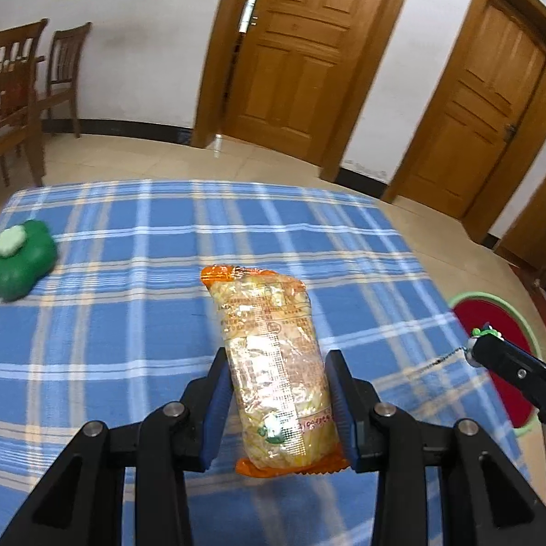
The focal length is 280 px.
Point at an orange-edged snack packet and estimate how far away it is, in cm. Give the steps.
Position in the image: (277, 372)
Edges: (231, 376), (321, 359)
Size in pixels = √((321 − 231)² + (376 − 359)²) = 92 px
Physical size ≈ 3.7 cm
Distance = focal length × physical size / size in pixels = 280 × 3.7 / 92 = 11.3 cm
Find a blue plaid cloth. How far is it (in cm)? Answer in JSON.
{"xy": [109, 339], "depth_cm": 18.0}
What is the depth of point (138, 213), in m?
0.279
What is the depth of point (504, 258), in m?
1.948
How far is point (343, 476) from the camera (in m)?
0.158
